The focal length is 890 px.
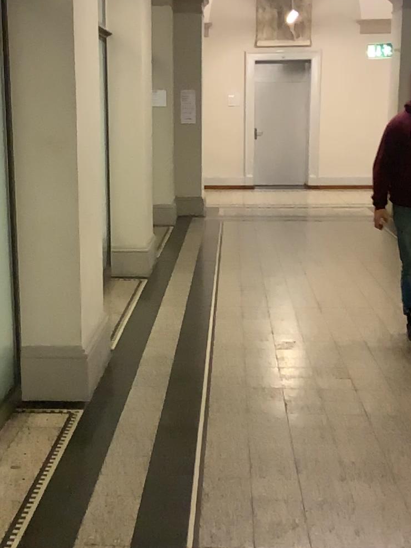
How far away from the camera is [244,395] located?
477 cm

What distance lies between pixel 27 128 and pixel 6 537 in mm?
2117

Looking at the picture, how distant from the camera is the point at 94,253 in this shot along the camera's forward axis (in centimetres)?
473

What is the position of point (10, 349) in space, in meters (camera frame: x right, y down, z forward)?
(-1.04, 0.41, 4.73)

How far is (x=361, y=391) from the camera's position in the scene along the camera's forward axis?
486 centimetres

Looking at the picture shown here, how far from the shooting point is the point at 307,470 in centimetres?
382

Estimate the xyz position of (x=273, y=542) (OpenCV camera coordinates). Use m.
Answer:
(0.24, 0.96, 3.21)

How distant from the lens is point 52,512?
344 cm

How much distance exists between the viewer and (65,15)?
4391 millimetres

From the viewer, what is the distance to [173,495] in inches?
141

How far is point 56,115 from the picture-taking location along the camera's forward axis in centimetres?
446

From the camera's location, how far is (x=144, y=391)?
484 centimetres

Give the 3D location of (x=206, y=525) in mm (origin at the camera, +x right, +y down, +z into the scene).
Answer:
(5, 940, 3341)
